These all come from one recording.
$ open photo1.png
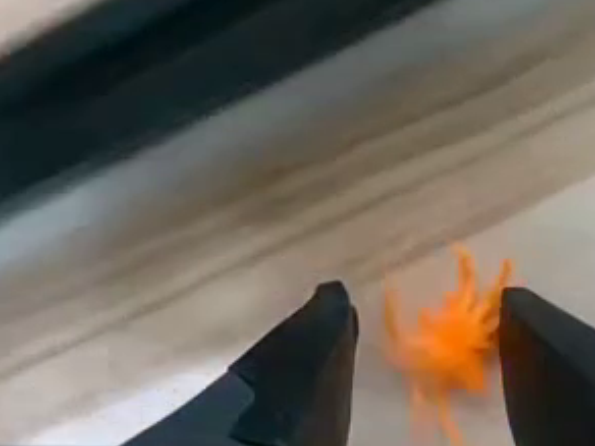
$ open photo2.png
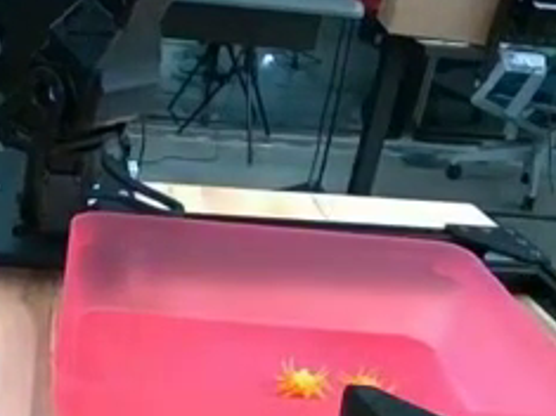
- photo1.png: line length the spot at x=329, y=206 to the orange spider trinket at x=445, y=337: 29 millimeters
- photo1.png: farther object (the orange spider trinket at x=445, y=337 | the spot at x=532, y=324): the orange spider trinket at x=445, y=337
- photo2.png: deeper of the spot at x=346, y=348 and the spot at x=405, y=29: the spot at x=405, y=29
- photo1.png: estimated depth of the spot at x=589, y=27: 96 millimeters
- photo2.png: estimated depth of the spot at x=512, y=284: 639 millimeters
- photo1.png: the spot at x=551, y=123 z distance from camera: 100 millimeters
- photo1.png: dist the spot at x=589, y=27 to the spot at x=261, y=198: 59 millimeters
